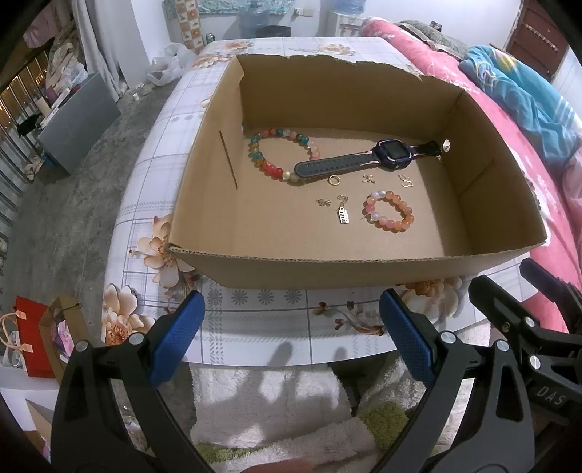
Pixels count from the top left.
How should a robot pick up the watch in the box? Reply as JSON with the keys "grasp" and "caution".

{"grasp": "pinch the dark strap from above", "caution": "avoid pressing on the watch face and keep clear of the nearby jewellery"}

Estimate the distance between the camera and pixel (304, 334). A rough figure will do.

~185 millimetres

Between the small silver rectangular charm @ (343, 216) and pixel (175, 226), which is nearer the lens?

Pixel (175, 226)

how far the small silver rectangular charm @ (343, 216) from the table @ (254, 320)
A rough figure will do.

~137 millimetres

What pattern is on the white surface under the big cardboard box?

It has a grid of thin lines with brownish flowers printed on it.

Please report the distance between the lens and the watch @ (370, 158). A rough figure will do.

~255 millimetres

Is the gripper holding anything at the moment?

No, its black and blue fingers are open with nothing held between them.

